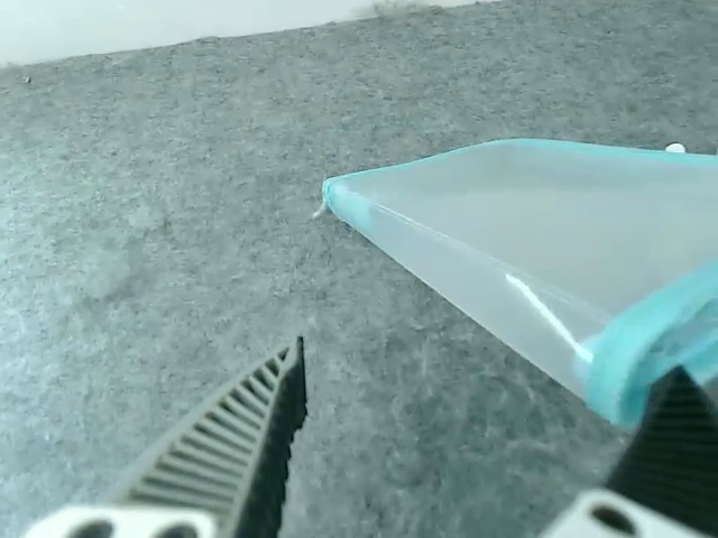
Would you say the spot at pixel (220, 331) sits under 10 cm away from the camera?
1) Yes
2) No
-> 2) No
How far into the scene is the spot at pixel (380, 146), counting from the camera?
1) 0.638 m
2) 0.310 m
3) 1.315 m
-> 2) 0.310 m
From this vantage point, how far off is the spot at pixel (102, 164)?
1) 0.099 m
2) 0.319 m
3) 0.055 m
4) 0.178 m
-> 2) 0.319 m
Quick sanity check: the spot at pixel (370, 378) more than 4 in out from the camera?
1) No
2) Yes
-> 2) Yes
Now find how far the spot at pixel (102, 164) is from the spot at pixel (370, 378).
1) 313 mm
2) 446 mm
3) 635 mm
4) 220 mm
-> 4) 220 mm
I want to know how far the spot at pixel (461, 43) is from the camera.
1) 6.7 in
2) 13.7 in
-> 2) 13.7 in
